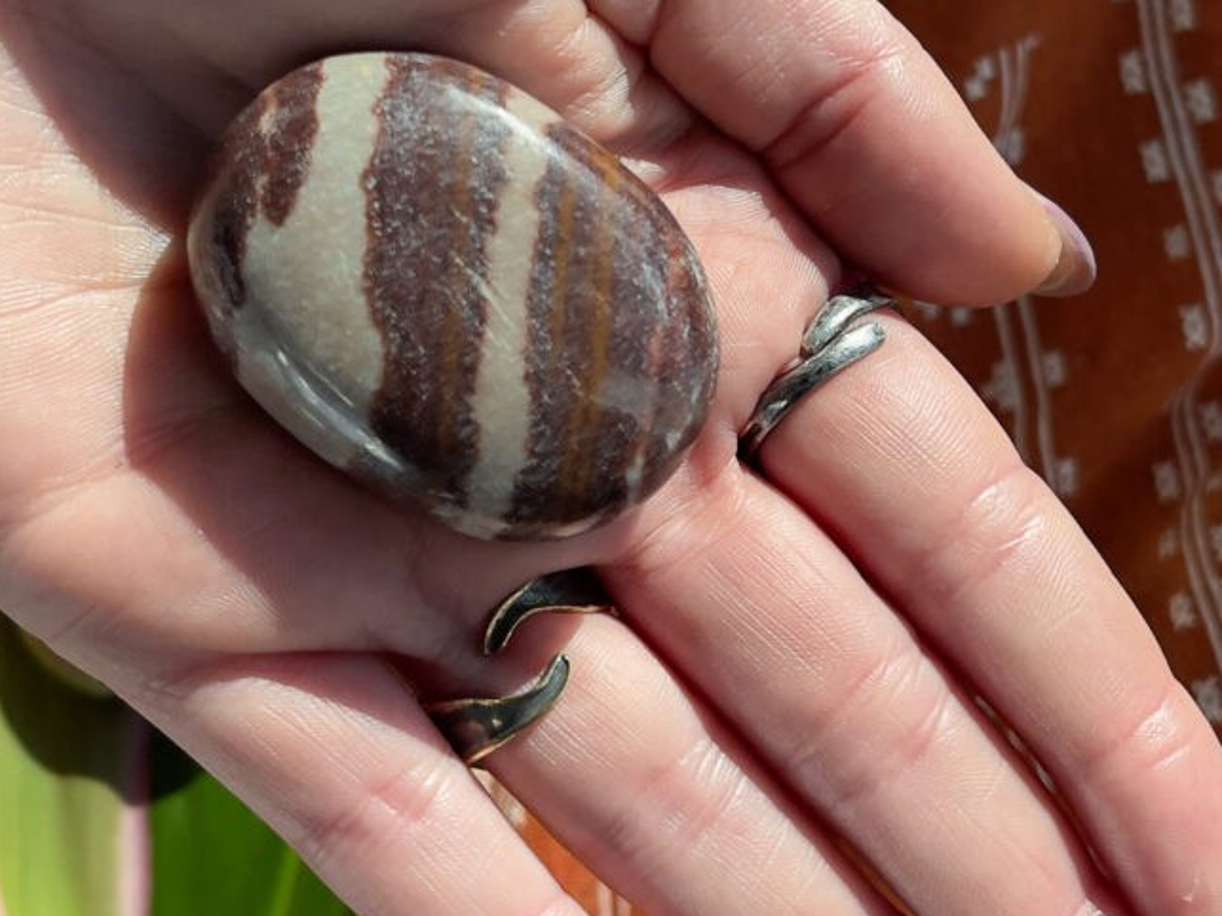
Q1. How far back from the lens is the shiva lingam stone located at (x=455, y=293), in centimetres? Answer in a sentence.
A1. The z-distance from the camera to the shiva lingam stone located at (x=455, y=293) is 23.2 centimetres.

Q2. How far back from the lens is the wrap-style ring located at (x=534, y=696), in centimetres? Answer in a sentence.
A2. The z-distance from the camera to the wrap-style ring located at (x=534, y=696) is 24.7 centimetres.

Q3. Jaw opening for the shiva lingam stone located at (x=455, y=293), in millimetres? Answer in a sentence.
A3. The shiva lingam stone located at (x=455, y=293) is roughly 39 millimetres across.

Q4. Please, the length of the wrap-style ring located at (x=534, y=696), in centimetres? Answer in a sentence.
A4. Measured end to end, the wrap-style ring located at (x=534, y=696) is approximately 2.3 centimetres.

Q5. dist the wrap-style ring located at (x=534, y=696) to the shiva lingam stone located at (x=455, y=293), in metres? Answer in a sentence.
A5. A straight line from the wrap-style ring located at (x=534, y=696) to the shiva lingam stone located at (x=455, y=293) would be 0.044 metres long.

